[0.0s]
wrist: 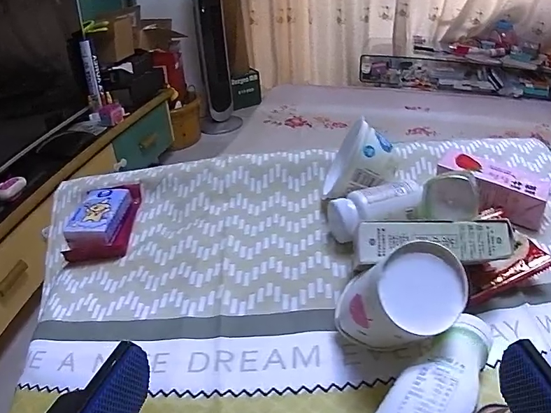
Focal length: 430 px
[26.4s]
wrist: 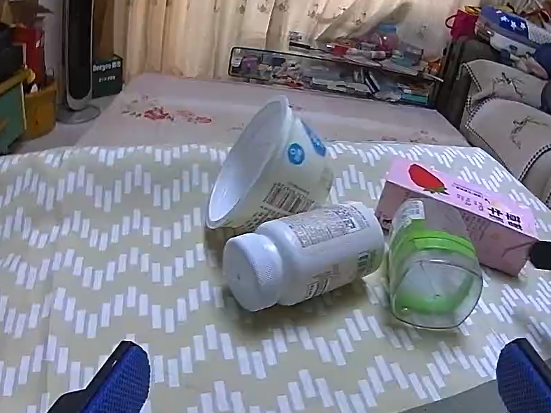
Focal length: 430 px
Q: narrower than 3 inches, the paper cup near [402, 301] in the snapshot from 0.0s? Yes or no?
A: Yes
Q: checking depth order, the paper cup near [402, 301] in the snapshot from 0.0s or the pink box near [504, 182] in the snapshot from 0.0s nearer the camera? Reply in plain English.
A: That would be the paper cup.
